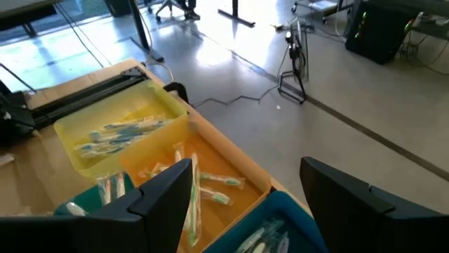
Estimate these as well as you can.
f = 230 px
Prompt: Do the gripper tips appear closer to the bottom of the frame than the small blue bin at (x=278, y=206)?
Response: no

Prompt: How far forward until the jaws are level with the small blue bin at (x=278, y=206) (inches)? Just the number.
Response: 9

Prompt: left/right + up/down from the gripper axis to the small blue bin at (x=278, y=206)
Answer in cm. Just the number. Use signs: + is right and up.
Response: +7, -21

